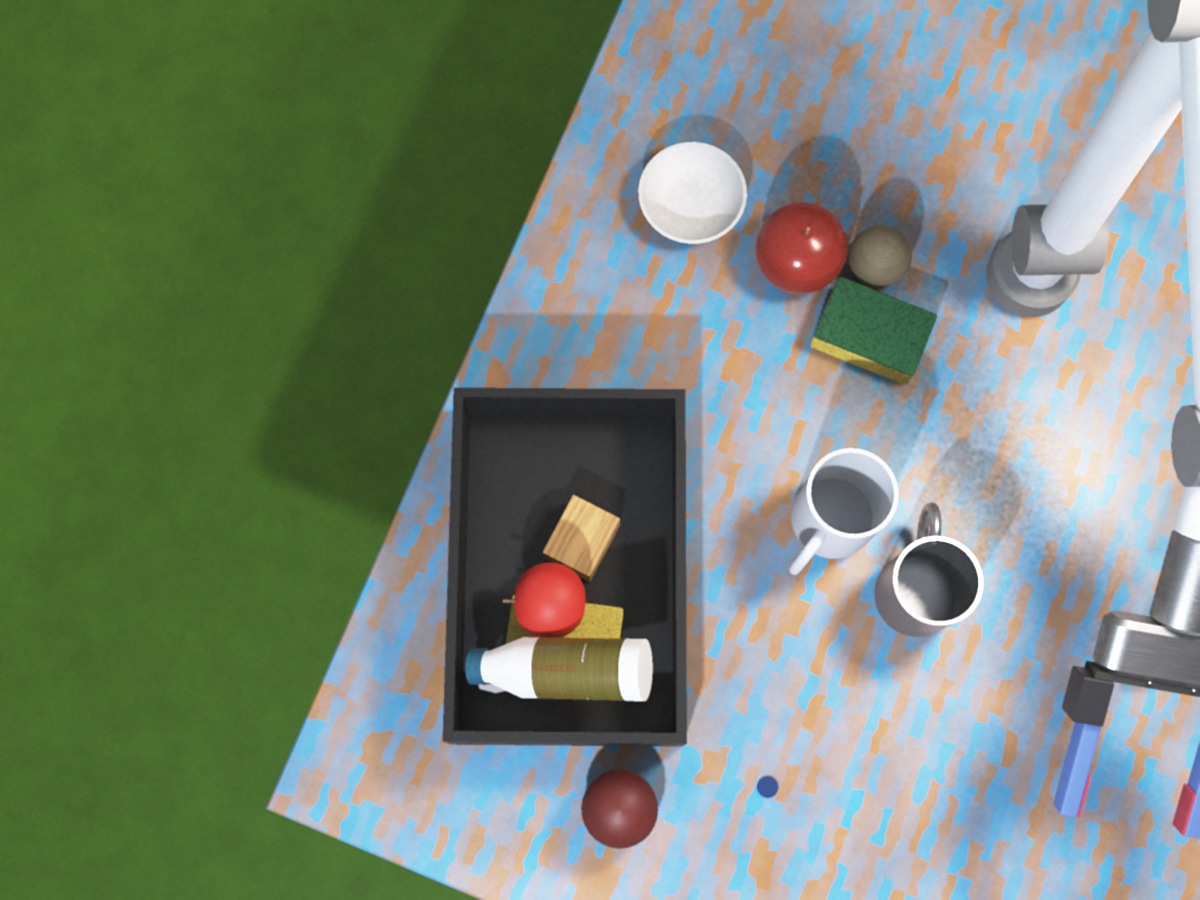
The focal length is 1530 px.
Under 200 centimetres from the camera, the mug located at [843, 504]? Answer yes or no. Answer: Yes
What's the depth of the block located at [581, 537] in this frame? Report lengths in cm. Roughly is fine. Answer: 132
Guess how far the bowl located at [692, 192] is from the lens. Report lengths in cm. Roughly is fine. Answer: 143
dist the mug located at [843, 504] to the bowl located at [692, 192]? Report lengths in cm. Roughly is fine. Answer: 33
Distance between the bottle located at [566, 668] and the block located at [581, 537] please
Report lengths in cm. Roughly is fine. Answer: 14
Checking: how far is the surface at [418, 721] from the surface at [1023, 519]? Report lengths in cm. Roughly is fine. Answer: 56
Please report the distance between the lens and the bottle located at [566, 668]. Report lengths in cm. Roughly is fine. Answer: 123
